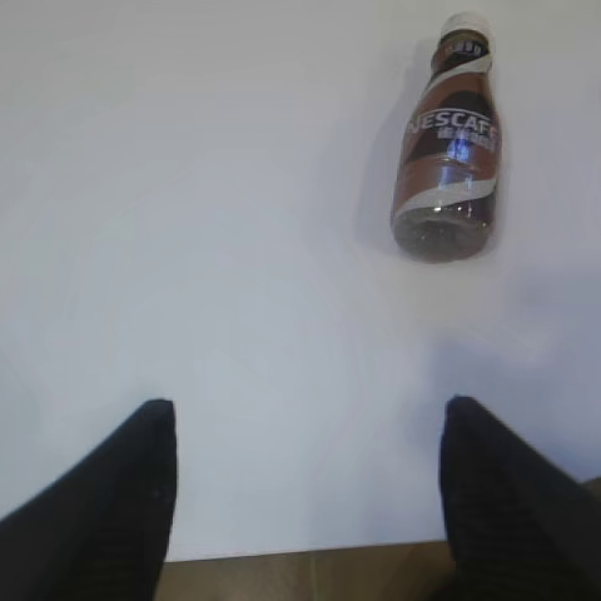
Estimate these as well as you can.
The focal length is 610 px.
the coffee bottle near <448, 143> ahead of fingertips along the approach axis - 0.246 metres.
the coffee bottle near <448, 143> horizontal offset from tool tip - Right by 0.080 metres.
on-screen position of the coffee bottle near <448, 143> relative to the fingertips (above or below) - Above.
